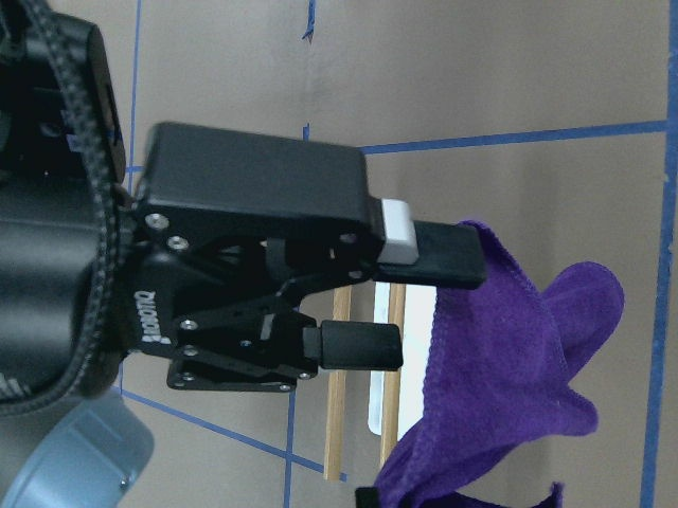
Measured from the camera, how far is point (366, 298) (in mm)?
588

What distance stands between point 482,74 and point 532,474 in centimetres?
40.4

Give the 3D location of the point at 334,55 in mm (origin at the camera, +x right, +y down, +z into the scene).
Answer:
(-8, -250, 621)

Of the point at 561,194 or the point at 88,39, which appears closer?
the point at 88,39

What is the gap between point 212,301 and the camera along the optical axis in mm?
157

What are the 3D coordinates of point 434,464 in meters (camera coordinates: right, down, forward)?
(0.033, 0.075, 0.173)

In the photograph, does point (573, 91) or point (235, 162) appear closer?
point (235, 162)

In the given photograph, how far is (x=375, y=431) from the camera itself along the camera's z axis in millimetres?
571

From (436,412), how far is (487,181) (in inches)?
14.44

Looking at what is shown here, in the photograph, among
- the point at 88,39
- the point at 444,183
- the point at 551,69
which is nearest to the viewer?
the point at 88,39

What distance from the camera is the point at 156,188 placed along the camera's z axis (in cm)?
12.3

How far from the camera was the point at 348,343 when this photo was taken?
0.727 ft

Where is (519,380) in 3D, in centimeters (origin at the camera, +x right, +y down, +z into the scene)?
(7.7, 5.5, 21.0)

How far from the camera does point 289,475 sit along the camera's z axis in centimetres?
65.1

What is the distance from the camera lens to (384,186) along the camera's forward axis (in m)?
0.576

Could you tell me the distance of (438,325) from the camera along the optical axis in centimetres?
20.1

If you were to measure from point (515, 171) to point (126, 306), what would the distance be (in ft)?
1.385

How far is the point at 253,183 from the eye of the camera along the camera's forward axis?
131 millimetres

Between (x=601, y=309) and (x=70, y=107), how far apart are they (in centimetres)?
27.4

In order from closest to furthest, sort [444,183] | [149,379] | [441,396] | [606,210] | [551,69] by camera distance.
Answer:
[441,396], [606,210], [551,69], [444,183], [149,379]

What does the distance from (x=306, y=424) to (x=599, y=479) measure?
13.38 inches

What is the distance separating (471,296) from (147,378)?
0.765m
